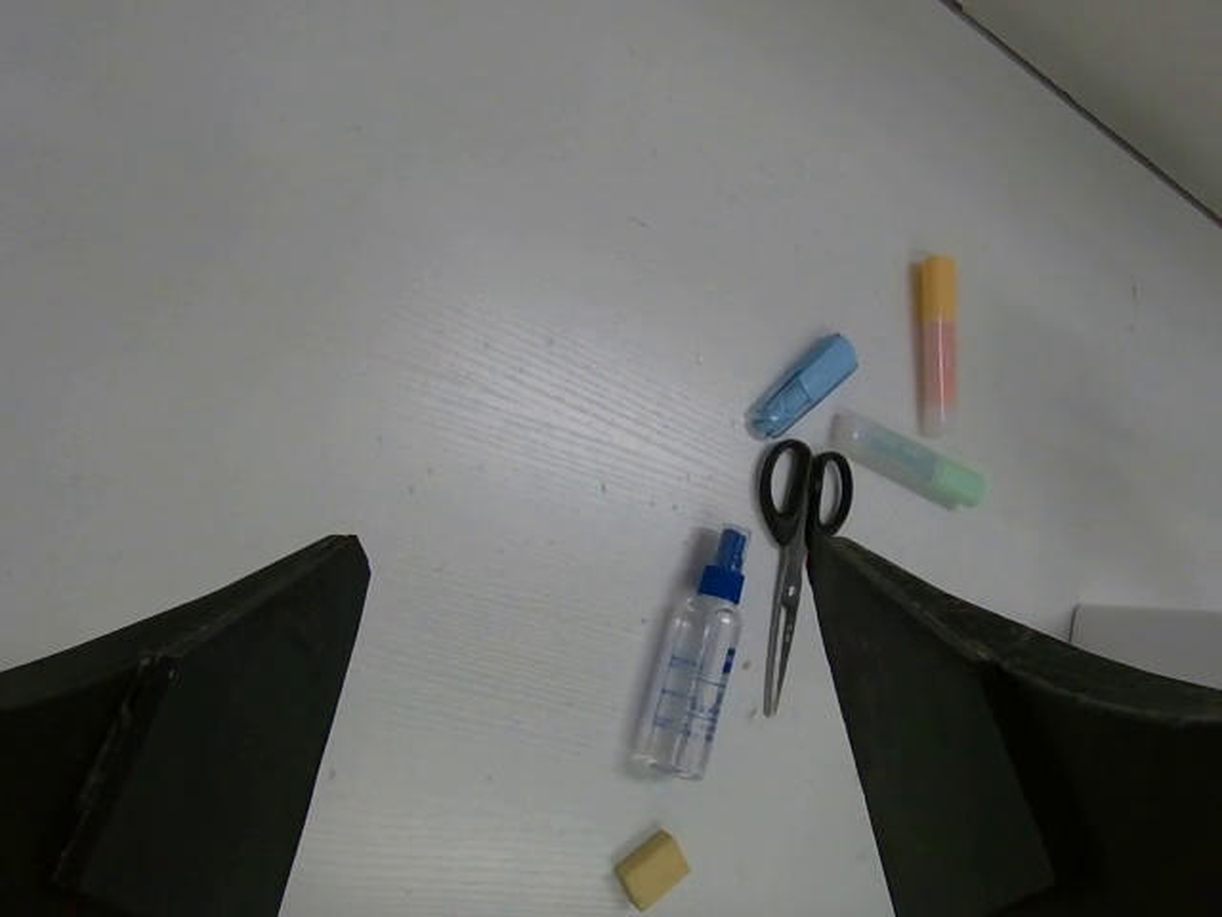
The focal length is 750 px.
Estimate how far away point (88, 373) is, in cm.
29.3
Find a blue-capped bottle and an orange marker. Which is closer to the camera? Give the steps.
Blue-capped bottle: at (676, 730), depth ≈ 37.3 cm
Orange marker: at (940, 285), depth ≈ 48.3 cm
Comparison: 37.3 < 48.3
Closer to the camera: blue-capped bottle
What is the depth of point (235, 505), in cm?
31.2
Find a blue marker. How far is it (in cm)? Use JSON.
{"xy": [829, 363], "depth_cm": 44.1}
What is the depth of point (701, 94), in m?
0.432
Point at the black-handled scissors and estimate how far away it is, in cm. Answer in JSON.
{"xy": [795, 524], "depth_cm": 43.1}
